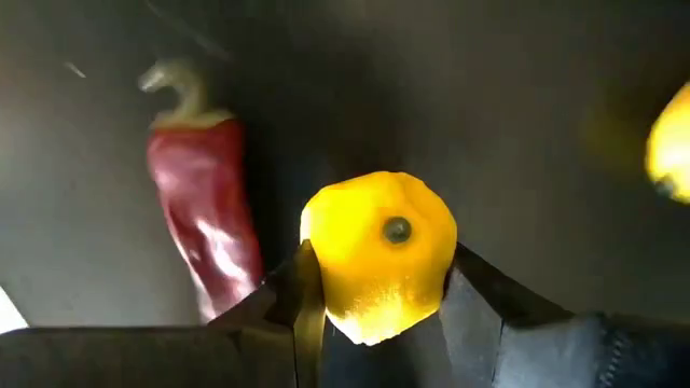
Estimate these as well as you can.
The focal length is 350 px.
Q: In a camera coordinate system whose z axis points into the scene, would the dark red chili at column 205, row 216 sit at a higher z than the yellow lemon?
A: yes
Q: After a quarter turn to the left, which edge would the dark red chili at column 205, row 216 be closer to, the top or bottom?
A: bottom
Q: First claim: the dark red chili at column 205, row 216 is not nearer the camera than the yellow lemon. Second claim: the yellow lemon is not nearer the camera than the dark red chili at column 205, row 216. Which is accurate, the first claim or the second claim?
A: the first claim
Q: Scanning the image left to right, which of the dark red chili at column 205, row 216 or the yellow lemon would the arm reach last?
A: the yellow lemon
